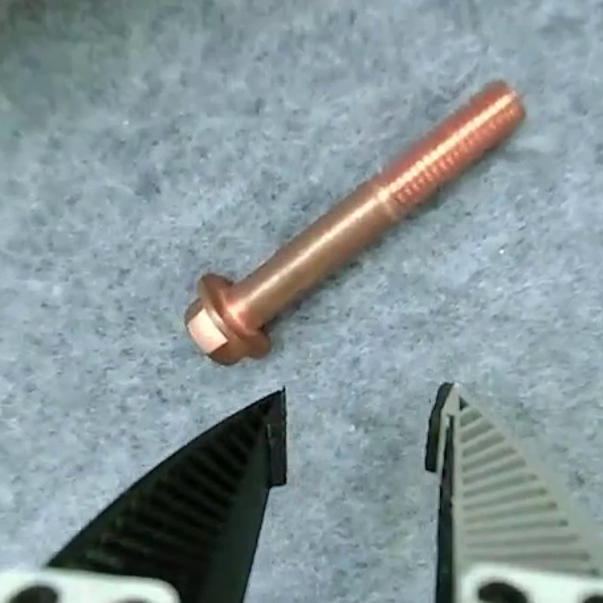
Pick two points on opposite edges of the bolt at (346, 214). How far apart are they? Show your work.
Physical span ≈ 7.1 cm
Opposite edges: (199, 346), (497, 80)
Span in pixels = √((497 − 199)² + (346 − 80)²) = 399 px
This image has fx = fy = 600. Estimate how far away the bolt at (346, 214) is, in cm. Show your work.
Depth = focal length × physical span / span in pixels = 600 × 7.1 / 399 = 10.7 cm
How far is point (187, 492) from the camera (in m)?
0.096
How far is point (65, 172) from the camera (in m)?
0.109
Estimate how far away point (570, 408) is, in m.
0.139
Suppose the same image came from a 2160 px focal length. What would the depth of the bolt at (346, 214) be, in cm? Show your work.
Depth = focal length × physical span / span in pixels = 2160 × 7.1 / 399 = 38.4 cm
